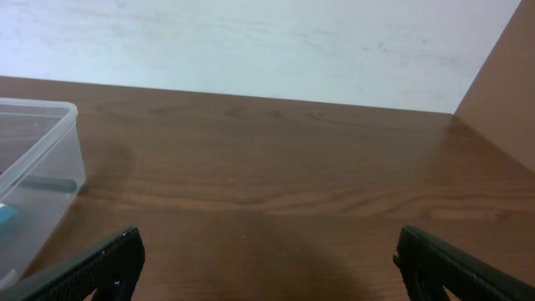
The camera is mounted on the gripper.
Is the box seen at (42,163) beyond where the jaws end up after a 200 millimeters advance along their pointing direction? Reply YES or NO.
NO
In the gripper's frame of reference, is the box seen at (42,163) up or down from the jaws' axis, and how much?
39 millimeters down
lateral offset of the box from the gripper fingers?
198 millimeters left
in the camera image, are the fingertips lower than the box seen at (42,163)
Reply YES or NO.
YES
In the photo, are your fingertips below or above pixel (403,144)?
below
